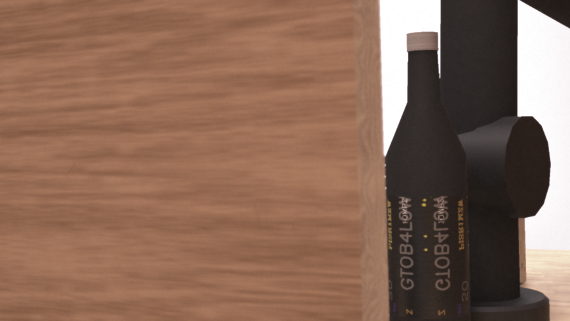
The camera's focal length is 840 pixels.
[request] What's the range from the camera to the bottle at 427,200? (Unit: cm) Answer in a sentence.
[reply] Its depth is about 75.9 cm.
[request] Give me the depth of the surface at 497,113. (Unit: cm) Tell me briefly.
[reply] 85.3 cm from the camera.
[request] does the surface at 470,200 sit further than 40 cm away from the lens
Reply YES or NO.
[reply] YES
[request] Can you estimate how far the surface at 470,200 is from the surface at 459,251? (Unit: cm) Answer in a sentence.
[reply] It's about 10.0 cm.
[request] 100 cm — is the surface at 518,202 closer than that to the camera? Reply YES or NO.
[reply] YES
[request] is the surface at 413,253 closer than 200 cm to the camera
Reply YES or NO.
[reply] YES
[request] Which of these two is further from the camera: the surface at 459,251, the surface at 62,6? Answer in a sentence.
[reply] The surface at 459,251 is the farther one.
